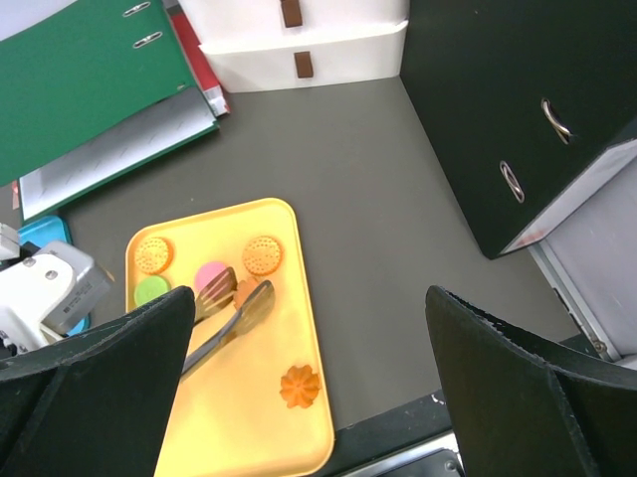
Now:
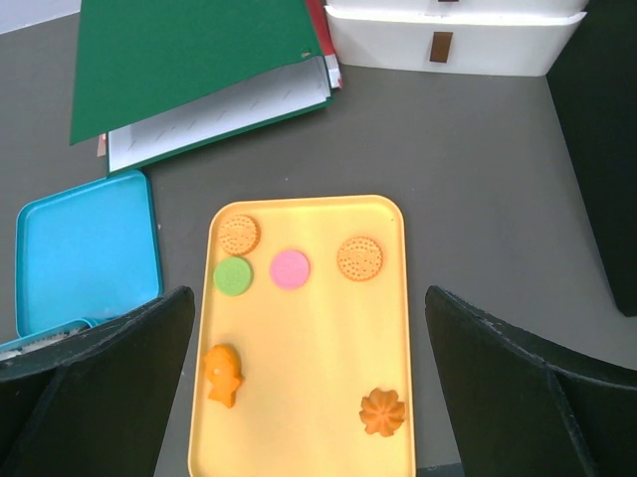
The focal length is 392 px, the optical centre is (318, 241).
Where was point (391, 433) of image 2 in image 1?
[310, 403]
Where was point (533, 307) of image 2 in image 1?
[416, 267]
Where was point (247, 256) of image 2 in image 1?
[163, 273]
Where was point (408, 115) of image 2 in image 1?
[290, 126]
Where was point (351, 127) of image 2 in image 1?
[243, 145]
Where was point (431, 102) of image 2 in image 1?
[308, 112]
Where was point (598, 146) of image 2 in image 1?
[439, 123]
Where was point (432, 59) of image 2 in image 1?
[300, 76]
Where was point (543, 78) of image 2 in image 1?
[398, 77]
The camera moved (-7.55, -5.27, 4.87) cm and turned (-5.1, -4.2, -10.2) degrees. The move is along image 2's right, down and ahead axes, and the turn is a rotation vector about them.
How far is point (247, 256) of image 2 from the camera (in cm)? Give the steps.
In image 1: (163, 273)
Lens distortion: small
Without the rotation = (163, 273) rotated by (5.1, 4.2, 10.2) degrees = (195, 213)
Shift in x = 195 - 247 = -52 px
Pixels from centre = 195 - 318 = -123 px
Depth = (focal length * move right - pixels from centre * move ahead) / shift = (392 * (-7.55) - (-123) * 4.87) / (-52) = (-2959.6 - (-599.01)) / (-52) = -2360.59 / (-52) = 45.4 cm
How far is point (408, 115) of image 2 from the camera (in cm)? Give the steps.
In image 1: (290, 126)
Lens distortion: small
Without the rotation = (290, 126) rotated by (5.1, 4.2, 10.2) degrees = (343, 87)
Shift in x = 343 - 408 = -65 px
Pixels from centre = 343 - 318 = 25 px
Depth = (focal length * move right - pixels from centre * move ahead) / shift = (392 * (-7.55) - 25 * 4.87) / (-65) = (-2959.6 - 121.75) / (-65) = -3081.35 / (-65) = 47.4 cm
